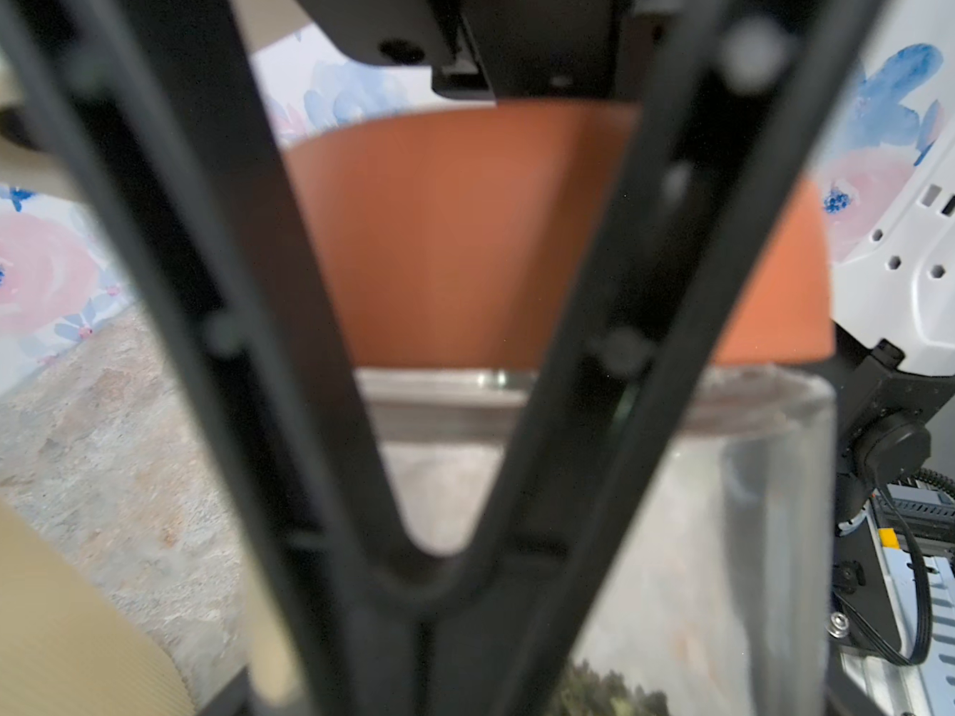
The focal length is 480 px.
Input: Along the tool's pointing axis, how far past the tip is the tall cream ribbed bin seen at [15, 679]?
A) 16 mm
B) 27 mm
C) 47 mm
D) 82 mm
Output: B
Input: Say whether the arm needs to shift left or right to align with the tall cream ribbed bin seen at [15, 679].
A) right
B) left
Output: B
